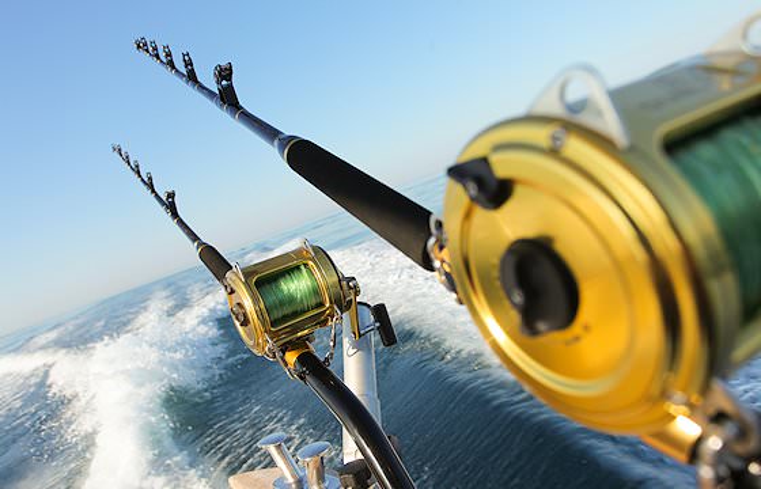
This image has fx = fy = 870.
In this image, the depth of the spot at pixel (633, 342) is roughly 52.5 centimeters.
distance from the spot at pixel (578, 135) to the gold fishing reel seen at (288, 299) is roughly 59.8 centimeters
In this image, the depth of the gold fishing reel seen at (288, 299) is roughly 106.1 centimeters.
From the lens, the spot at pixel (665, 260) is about 50.8 centimeters away.
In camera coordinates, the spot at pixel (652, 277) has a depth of 50.9 centimeters.
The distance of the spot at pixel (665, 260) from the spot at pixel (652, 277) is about 1.2 centimeters.
